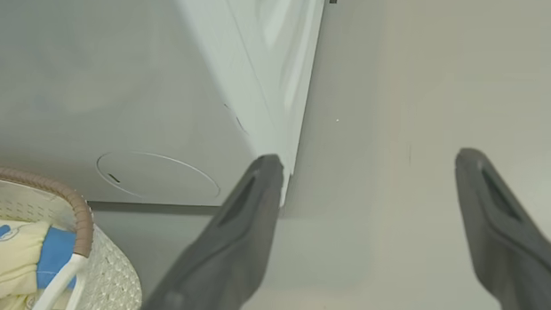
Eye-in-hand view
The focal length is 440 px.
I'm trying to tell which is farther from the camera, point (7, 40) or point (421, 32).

point (421, 32)

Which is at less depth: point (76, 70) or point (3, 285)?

point (76, 70)

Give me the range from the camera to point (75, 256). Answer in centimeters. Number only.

35.2

